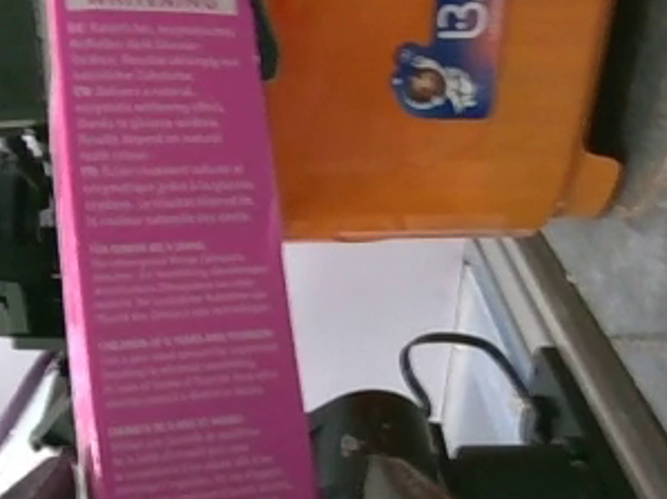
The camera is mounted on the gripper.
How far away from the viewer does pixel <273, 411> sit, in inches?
4.9

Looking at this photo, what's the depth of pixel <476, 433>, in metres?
0.679

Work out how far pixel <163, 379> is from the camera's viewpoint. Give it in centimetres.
12.1

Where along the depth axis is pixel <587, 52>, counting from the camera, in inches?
15.3

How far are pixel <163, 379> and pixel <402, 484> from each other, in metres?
0.038

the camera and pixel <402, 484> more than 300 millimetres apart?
No

